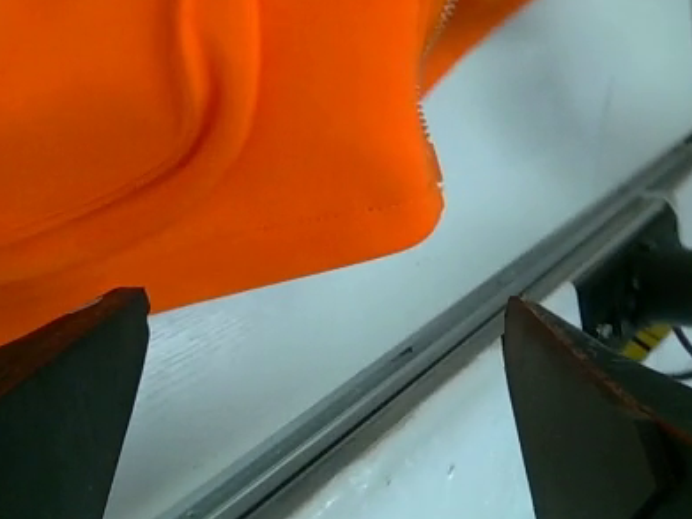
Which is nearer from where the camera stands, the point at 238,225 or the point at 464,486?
the point at 238,225

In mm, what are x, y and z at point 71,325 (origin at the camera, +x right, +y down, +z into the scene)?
(-48, 11, 121)

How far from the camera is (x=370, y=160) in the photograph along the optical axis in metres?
0.19

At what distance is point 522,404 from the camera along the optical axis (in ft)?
0.43

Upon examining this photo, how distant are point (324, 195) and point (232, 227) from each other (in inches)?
1.07

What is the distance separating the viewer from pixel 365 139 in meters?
0.19

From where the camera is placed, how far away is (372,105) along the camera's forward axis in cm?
18.8

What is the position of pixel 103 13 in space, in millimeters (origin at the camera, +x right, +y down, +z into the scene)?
(-62, -63, 175)

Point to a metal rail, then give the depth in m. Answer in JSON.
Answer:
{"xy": [367, 394], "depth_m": 0.349}

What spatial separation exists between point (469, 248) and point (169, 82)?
264 mm

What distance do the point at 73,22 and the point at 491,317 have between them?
318 millimetres

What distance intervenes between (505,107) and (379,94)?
0.870 feet

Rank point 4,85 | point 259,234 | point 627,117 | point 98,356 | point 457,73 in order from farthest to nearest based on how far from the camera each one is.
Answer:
point 627,117 > point 457,73 > point 259,234 > point 4,85 > point 98,356

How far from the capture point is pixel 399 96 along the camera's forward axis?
0.617 feet

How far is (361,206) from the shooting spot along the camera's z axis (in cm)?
19.7

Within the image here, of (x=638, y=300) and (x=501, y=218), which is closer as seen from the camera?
(x=501, y=218)

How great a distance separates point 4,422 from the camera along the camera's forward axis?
9.1cm

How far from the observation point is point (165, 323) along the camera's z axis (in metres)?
0.26
